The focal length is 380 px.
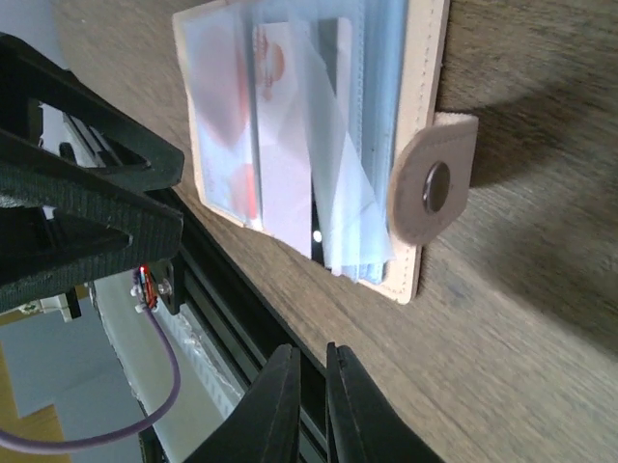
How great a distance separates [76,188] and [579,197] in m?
0.124

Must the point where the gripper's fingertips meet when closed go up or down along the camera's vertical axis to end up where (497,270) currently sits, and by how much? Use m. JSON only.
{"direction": "up", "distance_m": 0.023}

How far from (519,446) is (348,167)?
0.102m

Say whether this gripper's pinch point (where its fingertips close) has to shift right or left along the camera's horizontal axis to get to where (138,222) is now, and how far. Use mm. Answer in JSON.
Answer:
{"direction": "left", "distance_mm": 51}

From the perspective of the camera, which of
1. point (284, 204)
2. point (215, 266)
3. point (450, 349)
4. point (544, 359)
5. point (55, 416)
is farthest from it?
point (55, 416)

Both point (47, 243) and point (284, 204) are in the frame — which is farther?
point (284, 204)

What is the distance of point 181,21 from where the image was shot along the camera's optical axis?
19.3 centimetres

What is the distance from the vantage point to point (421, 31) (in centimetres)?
9.8

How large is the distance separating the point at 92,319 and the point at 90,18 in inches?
151.40

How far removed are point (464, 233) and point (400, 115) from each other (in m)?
0.039

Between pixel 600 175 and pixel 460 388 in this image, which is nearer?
pixel 600 175

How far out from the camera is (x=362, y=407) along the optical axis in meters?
0.063

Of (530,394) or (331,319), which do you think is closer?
(530,394)

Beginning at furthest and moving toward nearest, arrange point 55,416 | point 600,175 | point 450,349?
point 55,416 > point 450,349 > point 600,175

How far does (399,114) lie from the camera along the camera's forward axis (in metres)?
0.109

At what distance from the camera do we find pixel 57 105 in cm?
14.1

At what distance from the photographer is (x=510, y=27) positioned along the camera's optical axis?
8.6 cm

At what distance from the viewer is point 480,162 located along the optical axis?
0.100 meters

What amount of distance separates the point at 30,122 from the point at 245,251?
116 mm

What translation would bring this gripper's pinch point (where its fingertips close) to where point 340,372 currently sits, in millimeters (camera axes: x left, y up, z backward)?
(-5, 6, 18)

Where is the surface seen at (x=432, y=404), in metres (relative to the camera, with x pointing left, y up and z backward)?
(-0.046, -0.064, -0.138)

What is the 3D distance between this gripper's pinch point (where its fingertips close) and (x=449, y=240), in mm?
55

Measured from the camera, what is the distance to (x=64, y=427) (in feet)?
9.580

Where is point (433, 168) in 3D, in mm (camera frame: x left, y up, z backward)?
(-23, 11, -68)

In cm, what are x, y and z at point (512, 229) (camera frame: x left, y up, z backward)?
(-5.4, 0.1, -9.8)

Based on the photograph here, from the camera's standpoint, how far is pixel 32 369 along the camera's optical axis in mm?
3238

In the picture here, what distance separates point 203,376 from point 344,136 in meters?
0.287
